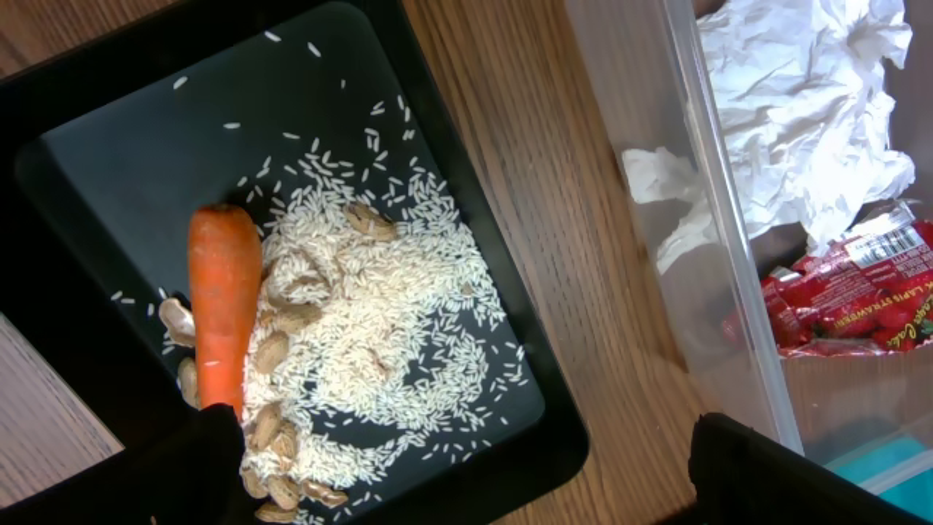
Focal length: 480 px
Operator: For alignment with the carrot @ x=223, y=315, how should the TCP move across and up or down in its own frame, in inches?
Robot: 4.2 in to the left and 1.6 in down
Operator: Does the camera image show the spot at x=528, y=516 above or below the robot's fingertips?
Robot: below
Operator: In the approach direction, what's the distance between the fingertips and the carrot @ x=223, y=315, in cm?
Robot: 10.5 cm
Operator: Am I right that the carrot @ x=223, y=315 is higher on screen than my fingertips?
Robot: yes
